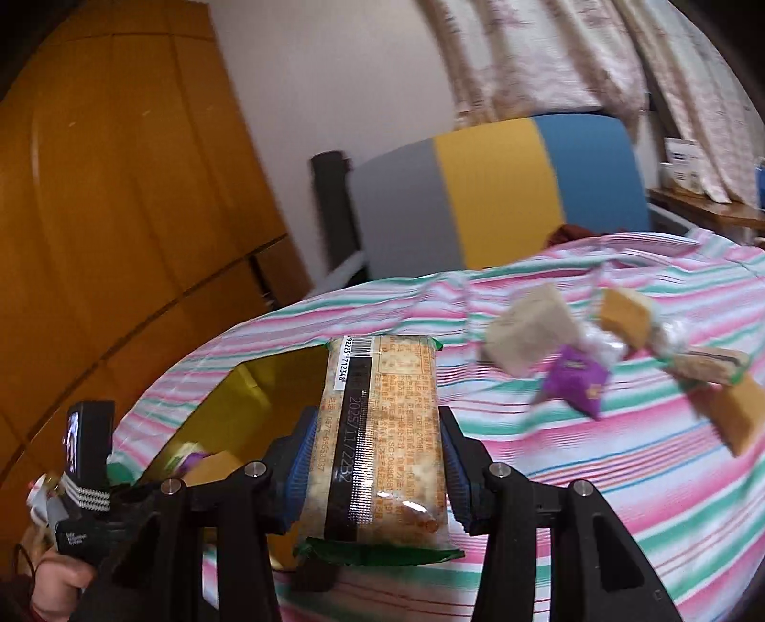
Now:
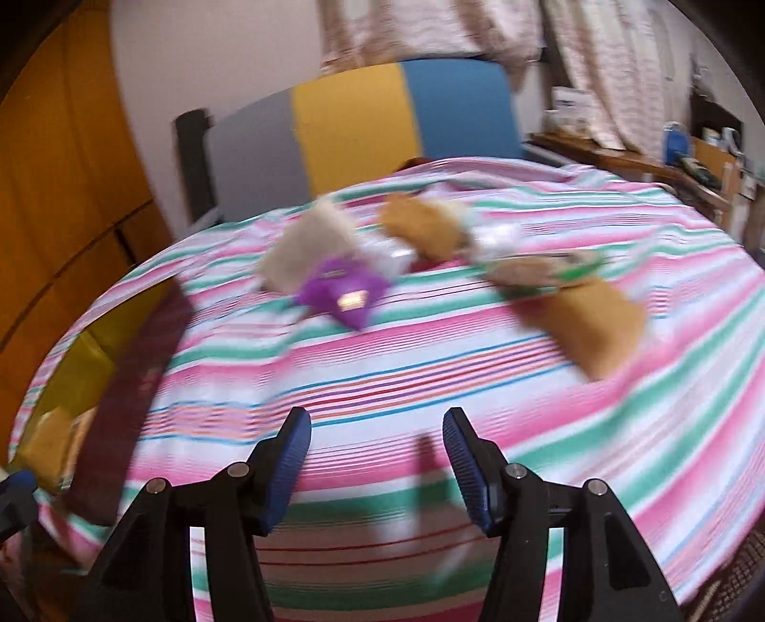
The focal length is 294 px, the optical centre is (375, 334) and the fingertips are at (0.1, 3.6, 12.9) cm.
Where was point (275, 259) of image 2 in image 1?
[511, 340]
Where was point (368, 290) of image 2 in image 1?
[602, 381]
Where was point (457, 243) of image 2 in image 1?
[649, 336]
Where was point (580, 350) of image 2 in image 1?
[732, 434]
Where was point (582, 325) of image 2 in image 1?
[735, 415]
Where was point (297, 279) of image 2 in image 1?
[529, 361]
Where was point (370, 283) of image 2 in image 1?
[601, 374]
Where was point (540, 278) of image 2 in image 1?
[715, 377]
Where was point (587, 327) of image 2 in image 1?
[739, 416]
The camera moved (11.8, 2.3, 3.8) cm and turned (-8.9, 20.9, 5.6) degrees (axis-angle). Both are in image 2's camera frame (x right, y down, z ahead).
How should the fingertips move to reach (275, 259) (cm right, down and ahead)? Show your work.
In image 1: (511, 340)
Lens distortion: too large to triangulate
Depth by eye ≈ 25.3 cm
Right of the camera ≈ -9.2 cm
Down from the camera ≈ -6.9 cm
From the fingertips = (right, down, depth) − fingertips = (-9.2, -6.9, 25.3) − (0.1, 3.6, 12.9) = (-9.3, -10.5, 12.4) cm
Between the fingers? no
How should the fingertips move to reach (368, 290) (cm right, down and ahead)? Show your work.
In image 1: (602, 381)
Lens distortion: too large to triangulate
Depth by eye ≈ 21.8 cm
Right of the camera = (x − centre x) × depth ÷ focal length = (368 − 375) × 21.8 ÷ 294 = -0.5 cm
Down from the camera = (y − centre y) × depth ÷ focal length = (290 − 334) × 21.8 ÷ 294 = -3.3 cm
From the fingertips = (right, down, depth) − fingertips = (-0.5, -3.3, 21.8) − (0.1, 3.6, 12.9) = (-0.6, -6.9, 8.9) cm
Between the fingers? no
